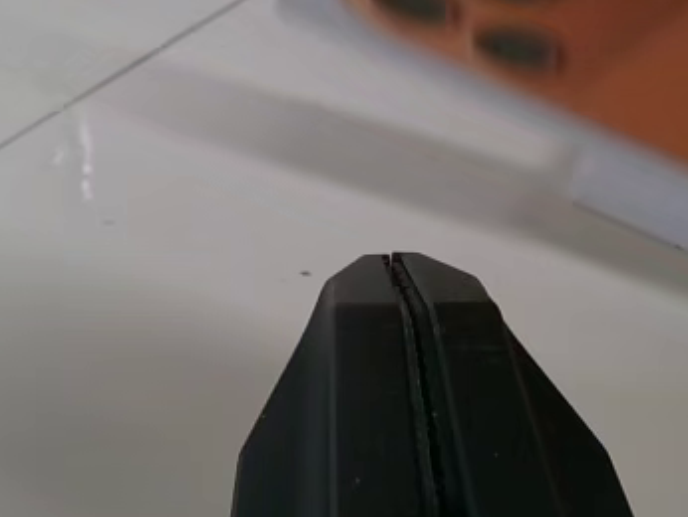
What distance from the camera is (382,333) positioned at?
0.073 m

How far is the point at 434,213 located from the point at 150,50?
12.6 centimetres

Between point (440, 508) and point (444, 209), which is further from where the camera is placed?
point (444, 209)

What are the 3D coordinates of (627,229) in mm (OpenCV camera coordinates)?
(79, -8, 221)

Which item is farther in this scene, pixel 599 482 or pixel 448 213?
pixel 448 213

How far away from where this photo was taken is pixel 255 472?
0.219 feet

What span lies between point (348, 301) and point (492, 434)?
0.79 inches

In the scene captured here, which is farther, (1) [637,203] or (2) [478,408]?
(1) [637,203]

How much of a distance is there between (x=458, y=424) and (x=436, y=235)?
157 mm

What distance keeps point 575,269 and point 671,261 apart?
26 mm

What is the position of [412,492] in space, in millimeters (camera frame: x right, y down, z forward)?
(5, 17, 60)

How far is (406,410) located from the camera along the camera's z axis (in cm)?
6.6

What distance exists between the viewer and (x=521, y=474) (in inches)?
2.46

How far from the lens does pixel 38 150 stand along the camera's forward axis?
244 millimetres

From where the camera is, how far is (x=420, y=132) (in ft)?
0.812

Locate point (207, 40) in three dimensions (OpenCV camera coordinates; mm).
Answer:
(-50, -80, 282)

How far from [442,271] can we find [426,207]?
143 mm

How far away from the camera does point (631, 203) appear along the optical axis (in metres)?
0.213

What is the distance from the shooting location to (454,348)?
0.071 meters

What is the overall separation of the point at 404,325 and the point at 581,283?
0.147m

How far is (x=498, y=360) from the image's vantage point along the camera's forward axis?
0.071 m
